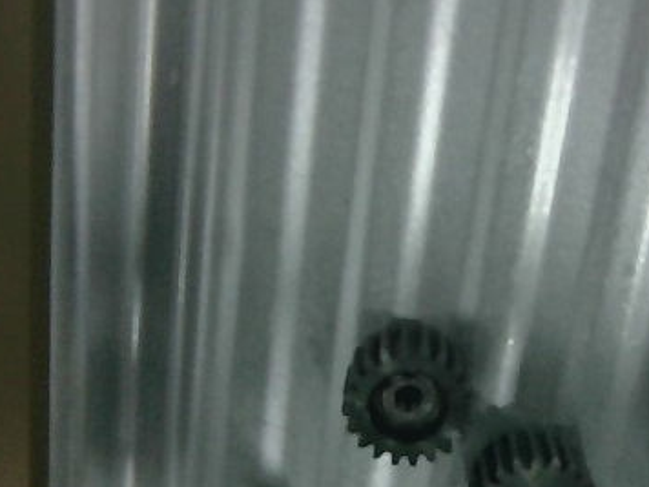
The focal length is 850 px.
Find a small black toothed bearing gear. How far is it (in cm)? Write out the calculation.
Position in the image: (407, 387)
Edges: (387, 451), (429, 326)
Size in the image = sqrt((429 - 387)^2 + (451 - 326)^2) = 132 px
True size ≈ 2.1 cm
Distance from the camera = focal length * true size / size in the image = 850 * 2.1 / 132 = 13.5 cm
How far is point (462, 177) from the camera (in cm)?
13.9
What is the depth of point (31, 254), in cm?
14.3
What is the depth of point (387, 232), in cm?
14.1
